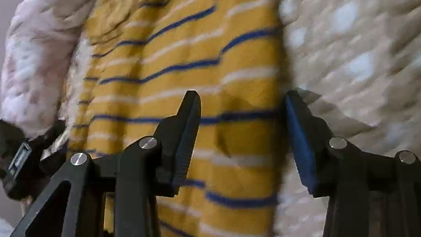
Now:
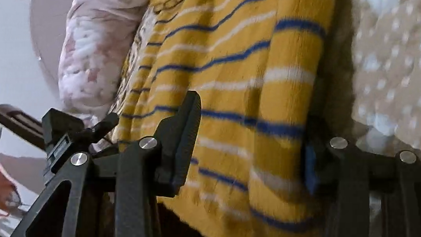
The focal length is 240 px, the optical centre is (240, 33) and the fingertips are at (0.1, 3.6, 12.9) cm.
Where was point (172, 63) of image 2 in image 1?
[107, 113]
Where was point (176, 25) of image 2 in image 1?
[109, 73]
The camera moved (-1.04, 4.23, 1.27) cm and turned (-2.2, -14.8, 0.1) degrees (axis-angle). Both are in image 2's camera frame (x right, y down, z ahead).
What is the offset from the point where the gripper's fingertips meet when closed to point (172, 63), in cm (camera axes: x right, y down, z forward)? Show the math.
Same point in image 1: (107, 113)
Lens distortion: too large to triangulate
Depth ≈ 21.6 cm
Right of the camera ≈ -6.4 cm
Down from the camera ≈ 2.8 cm
From the fingertips = (right, down, depth) - fingertips = (-6.4, 2.8, 21.6) - (0.1, 3.6, 12.9) = (-6.5, -0.8, 8.7) cm
Between the fingers? no
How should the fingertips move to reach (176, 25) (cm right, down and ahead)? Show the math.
Same point in image 1: (109, 73)
Lens distortion: too large to triangulate
Depth ≈ 24.8 cm
Right of the camera ≈ -6.8 cm
Down from the camera ≈ -0.9 cm
From the fingertips = (right, down, depth) - fingertips = (-6.8, -0.9, 24.8) - (0.1, 3.6, 12.9) = (-6.9, -4.5, 11.9) cm
Between the fingers? no
